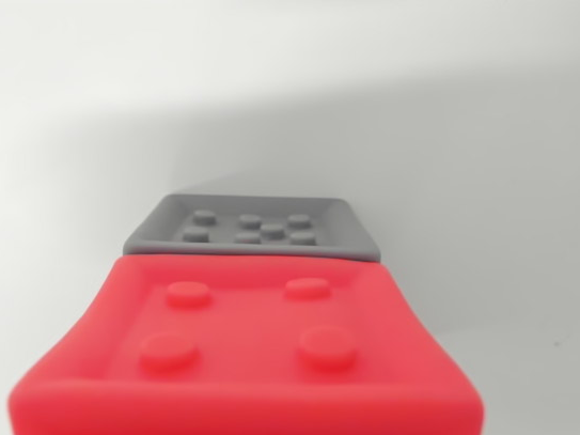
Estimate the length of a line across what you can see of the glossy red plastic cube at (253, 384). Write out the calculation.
Actual size ≈ 5.4 cm
Edge pixels: (19, 384), (469, 384)
Size in pixels = 469 - 19 = 450 px
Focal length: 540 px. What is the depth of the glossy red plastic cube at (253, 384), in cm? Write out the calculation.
Depth = focal length × actual size / size in pixels = 540 × 5.4 / 450 = 6.5 cm
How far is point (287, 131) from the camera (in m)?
0.156
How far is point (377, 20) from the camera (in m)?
0.147
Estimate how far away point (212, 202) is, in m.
0.158
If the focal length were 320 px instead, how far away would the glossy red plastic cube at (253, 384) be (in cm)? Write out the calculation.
Depth = focal length × actual size / size in pixels = 320 × 5.4 / 450 = 3.8 cm
